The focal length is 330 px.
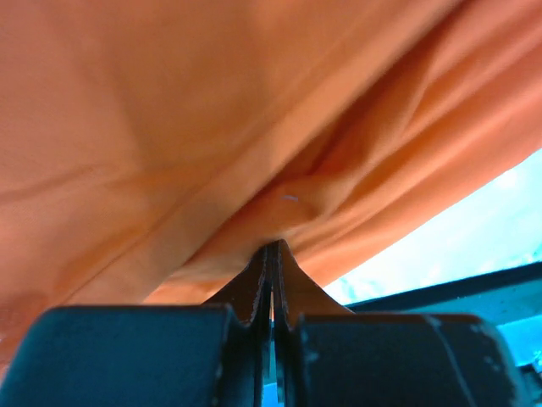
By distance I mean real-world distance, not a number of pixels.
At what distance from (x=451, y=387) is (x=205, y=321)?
24 mm

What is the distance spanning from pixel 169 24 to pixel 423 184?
116 mm

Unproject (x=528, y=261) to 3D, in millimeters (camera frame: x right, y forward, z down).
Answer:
(197, 256, 44)

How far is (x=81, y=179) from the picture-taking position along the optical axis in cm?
10.5

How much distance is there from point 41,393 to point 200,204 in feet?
0.322

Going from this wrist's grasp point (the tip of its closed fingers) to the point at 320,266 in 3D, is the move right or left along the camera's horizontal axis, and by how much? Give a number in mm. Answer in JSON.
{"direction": "right", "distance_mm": 24}

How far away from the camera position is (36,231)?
11.4cm

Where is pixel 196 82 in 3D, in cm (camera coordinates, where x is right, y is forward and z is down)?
(-2.2, 9.4, -3.5)

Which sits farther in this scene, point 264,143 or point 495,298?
point 495,298

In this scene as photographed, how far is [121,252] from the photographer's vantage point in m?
0.132

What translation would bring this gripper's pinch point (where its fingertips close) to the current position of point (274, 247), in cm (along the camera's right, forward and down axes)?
(0.1, -1.9, -0.2)

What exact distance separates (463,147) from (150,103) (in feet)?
0.390

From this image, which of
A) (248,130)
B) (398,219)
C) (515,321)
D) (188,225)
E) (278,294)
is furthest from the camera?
(515,321)

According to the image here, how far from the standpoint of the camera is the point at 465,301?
29.1 cm

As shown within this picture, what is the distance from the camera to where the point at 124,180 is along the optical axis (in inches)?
4.34

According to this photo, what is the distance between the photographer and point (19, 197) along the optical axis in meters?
0.104

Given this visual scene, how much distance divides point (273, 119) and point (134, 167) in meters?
0.048

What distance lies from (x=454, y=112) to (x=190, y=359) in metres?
0.127

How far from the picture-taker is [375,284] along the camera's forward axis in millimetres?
221

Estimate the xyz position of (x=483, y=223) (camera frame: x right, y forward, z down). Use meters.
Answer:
(0.120, 0.190, 0.011)

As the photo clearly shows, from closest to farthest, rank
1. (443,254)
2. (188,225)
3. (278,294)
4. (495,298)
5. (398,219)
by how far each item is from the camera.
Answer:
(278,294)
(188,225)
(398,219)
(443,254)
(495,298)

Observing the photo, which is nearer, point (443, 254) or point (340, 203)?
point (340, 203)

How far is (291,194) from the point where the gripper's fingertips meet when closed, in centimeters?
3.3

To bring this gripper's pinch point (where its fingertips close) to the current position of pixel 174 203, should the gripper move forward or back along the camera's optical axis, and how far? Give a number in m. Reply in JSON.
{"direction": "back", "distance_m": 0.026}

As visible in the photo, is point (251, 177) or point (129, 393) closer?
point (129, 393)

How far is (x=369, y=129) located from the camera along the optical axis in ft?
0.379

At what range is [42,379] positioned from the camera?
3.0cm
